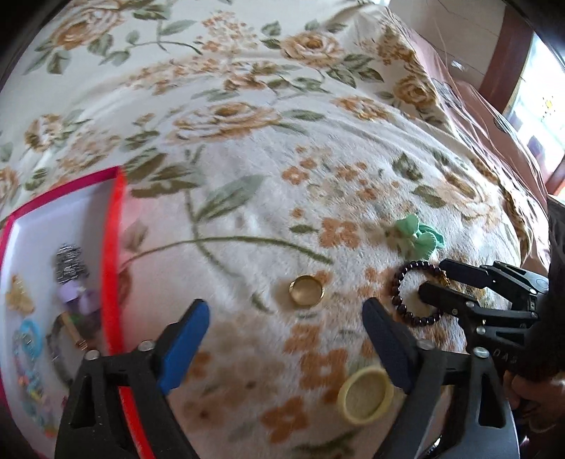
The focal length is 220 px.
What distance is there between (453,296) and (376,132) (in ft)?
0.893

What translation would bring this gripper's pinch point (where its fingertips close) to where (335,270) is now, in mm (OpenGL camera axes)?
(37, 13, -28)

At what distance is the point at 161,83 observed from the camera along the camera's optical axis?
30.0 centimetres

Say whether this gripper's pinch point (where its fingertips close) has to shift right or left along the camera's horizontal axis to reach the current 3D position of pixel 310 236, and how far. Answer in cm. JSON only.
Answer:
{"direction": "right", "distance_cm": 2.0}

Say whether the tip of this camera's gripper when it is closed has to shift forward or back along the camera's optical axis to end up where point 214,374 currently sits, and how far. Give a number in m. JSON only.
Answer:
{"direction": "back", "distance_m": 0.021}

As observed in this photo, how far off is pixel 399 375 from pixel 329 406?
62 millimetres

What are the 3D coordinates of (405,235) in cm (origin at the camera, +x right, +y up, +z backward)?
(10.9, 0.6, -17.8)

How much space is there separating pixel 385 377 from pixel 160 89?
0.529 meters

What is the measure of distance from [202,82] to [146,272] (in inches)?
15.15

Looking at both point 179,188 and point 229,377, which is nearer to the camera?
point 229,377

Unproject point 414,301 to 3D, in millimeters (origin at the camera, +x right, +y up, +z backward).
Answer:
(101, -47, -146)

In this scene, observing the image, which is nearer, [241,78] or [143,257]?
[143,257]

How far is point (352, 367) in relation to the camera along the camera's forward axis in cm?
11.5

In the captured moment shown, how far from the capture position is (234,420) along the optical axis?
0.309ft

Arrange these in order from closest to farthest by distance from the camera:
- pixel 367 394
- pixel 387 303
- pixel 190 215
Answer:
pixel 367 394, pixel 387 303, pixel 190 215

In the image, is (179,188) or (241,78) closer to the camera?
(179,188)

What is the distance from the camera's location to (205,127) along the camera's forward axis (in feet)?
0.792

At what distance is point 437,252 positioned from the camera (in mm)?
173

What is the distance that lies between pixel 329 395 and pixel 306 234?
0.398 feet

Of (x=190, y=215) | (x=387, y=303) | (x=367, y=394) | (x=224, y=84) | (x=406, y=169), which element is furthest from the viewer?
(x=224, y=84)

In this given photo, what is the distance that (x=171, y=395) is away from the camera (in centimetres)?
9.8

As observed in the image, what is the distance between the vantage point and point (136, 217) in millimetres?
170

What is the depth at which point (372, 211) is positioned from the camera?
197mm

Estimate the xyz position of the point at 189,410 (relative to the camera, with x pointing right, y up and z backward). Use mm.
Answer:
(-60, -104, -94)

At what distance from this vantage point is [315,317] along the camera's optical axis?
13.5 centimetres

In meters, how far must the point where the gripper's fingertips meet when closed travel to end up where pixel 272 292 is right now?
0.017

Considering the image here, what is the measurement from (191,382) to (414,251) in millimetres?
205
